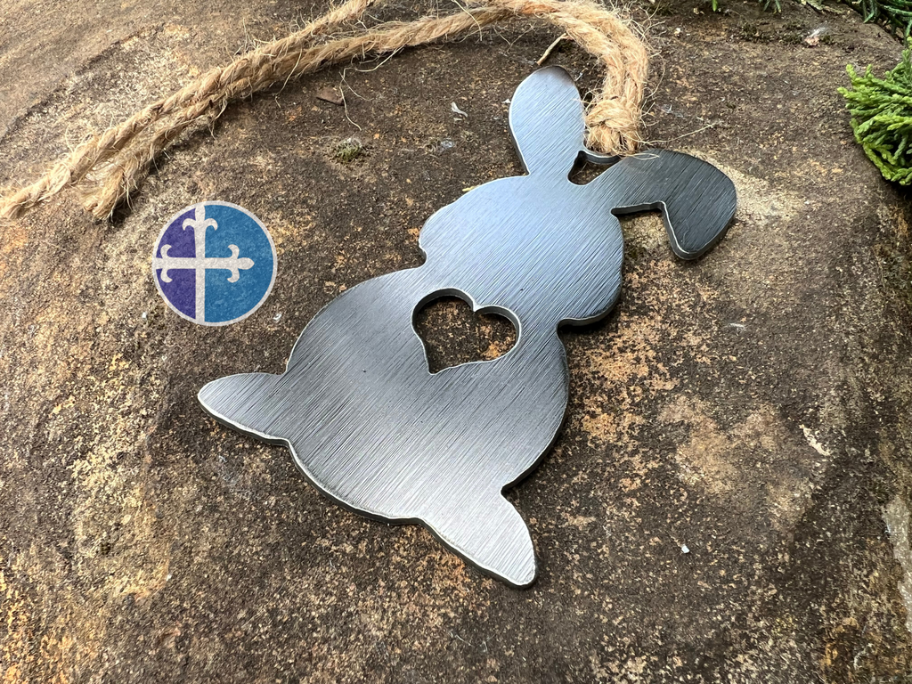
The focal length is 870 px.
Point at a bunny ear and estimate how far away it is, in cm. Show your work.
Position in the image: (547, 121)
Edge pixels: (546, 67), (548, 173)
Apparent size = √((548 − 546)² + (173 − 67)²) = 106 px
True size ≈ 2.1 cm
Distance = focal length × true size ÷ apparent size = 870 × 2.1 ÷ 106 = 17.2 cm
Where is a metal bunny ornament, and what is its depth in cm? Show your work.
Position in the image: (484, 403)
Edge pixels: (334, 498), (651, 151)
Apparent size = √((651 − 334)² + (498 − 151)²) = 470 px
True size ≈ 7.8 cm
Distance = focal length × true size ÷ apparent size = 870 × 7.8 ÷ 470 = 14.4 cm
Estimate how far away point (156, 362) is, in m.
0.147
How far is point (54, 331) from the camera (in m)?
0.148
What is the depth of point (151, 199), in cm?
16.3
